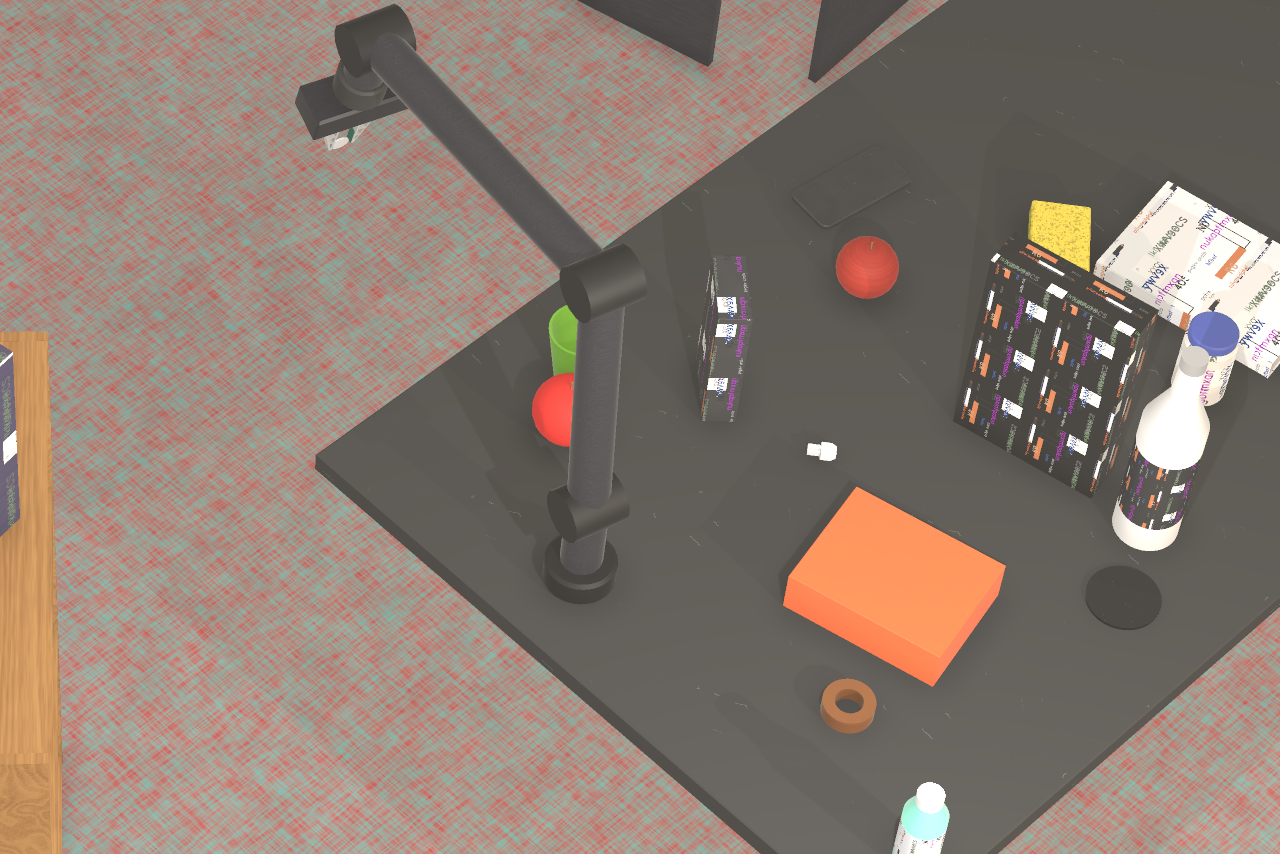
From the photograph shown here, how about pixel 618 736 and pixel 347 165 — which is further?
pixel 347 165

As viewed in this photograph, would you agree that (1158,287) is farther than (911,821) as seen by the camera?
Yes

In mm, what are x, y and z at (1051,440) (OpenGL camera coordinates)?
(465, -15, -4793)

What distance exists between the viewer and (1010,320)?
469.8 centimetres

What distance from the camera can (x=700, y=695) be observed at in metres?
4.61

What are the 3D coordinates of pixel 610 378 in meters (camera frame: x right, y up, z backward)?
(-0.031, 0.050, -4.407)

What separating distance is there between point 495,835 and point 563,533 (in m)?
1.05

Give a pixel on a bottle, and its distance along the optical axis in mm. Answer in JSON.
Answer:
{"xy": [923, 822], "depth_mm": 4413}

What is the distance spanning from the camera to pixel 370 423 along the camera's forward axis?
188.90 inches

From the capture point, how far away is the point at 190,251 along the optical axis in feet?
20.07

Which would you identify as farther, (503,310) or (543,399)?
(503,310)

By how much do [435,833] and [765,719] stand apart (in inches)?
41.31

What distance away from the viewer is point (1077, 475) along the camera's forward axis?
480.7 centimetres

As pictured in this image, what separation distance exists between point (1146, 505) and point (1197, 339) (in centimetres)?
23.4

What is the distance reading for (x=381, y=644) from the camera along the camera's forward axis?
571.8cm

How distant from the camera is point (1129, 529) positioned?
4.77 m

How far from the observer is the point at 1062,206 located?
505.4 centimetres

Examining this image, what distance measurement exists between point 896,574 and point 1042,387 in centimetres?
27.8
